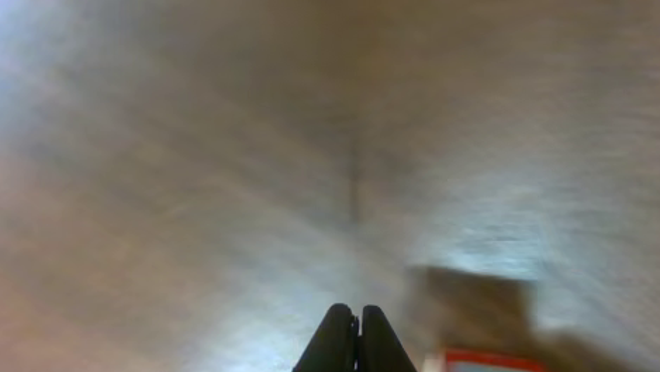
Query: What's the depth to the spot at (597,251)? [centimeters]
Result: 10.0 cm
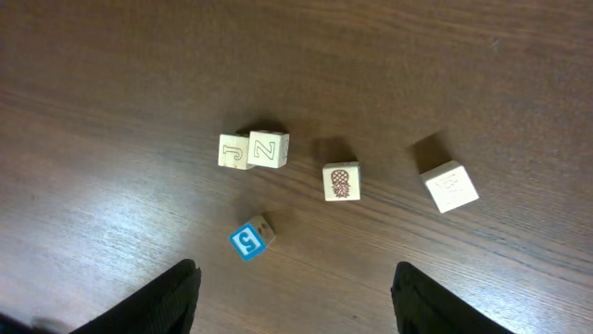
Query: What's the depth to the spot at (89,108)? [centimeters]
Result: 35.1 cm
